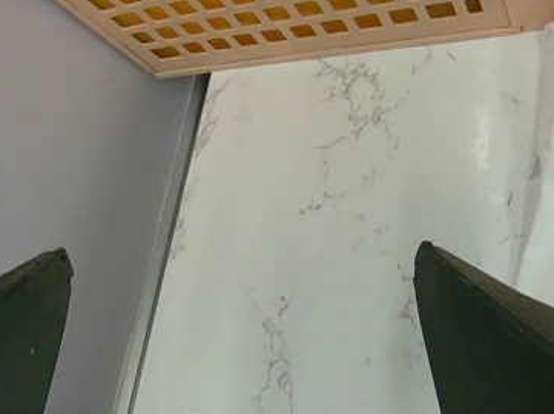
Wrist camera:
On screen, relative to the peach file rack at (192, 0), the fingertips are lower.
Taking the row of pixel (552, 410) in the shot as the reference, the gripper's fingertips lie above it.
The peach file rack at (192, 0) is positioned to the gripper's left.
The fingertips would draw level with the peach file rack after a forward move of 0.23 m.
